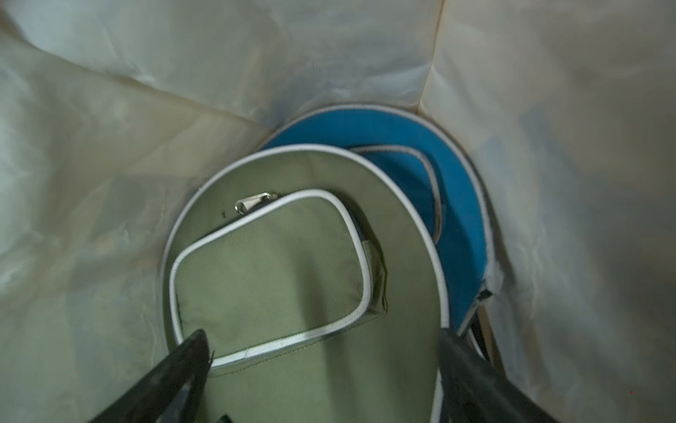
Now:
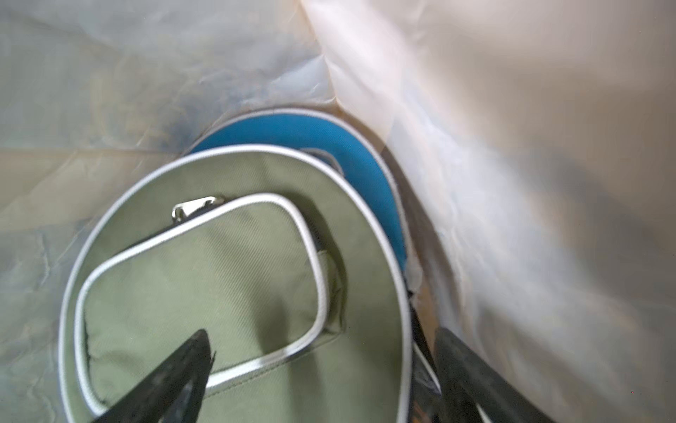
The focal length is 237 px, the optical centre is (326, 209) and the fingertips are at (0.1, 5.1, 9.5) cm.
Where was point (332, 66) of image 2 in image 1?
[435, 76]
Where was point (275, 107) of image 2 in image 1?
[364, 102]
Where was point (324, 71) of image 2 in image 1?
[422, 78]
